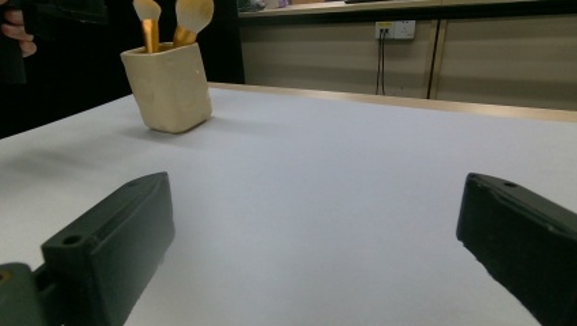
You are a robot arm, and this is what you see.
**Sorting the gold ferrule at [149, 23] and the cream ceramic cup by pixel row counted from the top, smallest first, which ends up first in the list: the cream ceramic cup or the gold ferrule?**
the gold ferrule

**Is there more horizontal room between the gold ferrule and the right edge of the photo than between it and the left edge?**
yes

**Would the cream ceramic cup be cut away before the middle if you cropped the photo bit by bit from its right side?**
no

